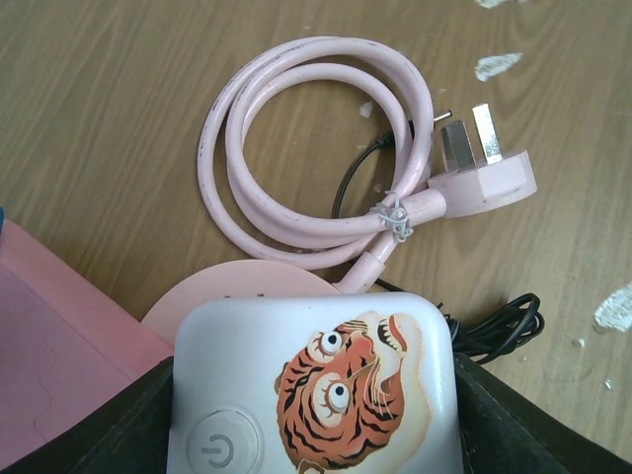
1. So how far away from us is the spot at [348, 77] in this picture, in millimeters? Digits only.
176
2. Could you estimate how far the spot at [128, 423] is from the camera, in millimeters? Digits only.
66
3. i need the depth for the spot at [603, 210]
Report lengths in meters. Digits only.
0.162
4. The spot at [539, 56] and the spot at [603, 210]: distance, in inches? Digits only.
3.0
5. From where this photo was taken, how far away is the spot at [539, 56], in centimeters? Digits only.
17.7
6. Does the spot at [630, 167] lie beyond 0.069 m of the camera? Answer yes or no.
Yes.
